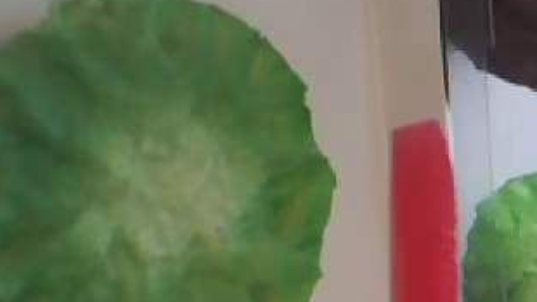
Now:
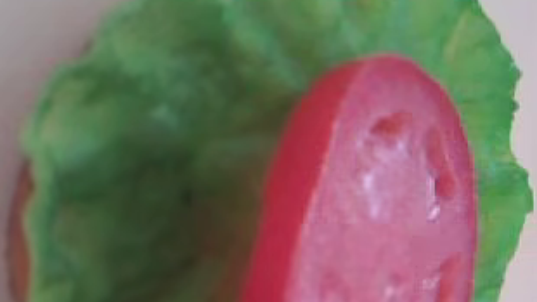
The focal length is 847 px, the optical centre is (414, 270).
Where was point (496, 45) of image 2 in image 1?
[286, 69]
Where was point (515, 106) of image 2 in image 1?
[308, 111]
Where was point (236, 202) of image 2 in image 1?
[92, 170]
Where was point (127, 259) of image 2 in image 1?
[15, 202]
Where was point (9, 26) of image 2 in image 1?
out of view
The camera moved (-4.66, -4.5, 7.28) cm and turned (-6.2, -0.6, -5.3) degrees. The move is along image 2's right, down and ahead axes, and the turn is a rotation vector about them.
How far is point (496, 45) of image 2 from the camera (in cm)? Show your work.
In image 1: (286, 69)
Lens distortion: small
Without the rotation = (286, 69) rotated by (6.2, 0.6, 5.3) degrees = (315, -41)
Shift in x = 315 - 496 = -181 px
Pixels from centre = 315 - 414 = -99 px
Depth = (focal length · move right - pixels from centre · move ahead) / shift = (847 · (-4.66) - (-99) · 7.28) / (-181) = (-3947.02 - (-720.72)) / (-181) = -3226.3 / (-181) = 17.8 cm
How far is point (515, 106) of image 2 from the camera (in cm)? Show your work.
In image 1: (308, 111)
Lens distortion: small
Without the rotation = (308, 111) rotated by (6.2, 0.6, 5.3) degrees = (334, 5)
Shift in x = 334 - 515 = -181 px
Pixels from centre = 334 - 414 = -80 px
Depth = (focal length · move right - pixels from centre · move ahead) / shift = (847 · (-4.66) - (-80) · 7.28) / (-181) = (-3947.02 - (-582.4)) / (-181) = -3364.62 / (-181) = 18.6 cm
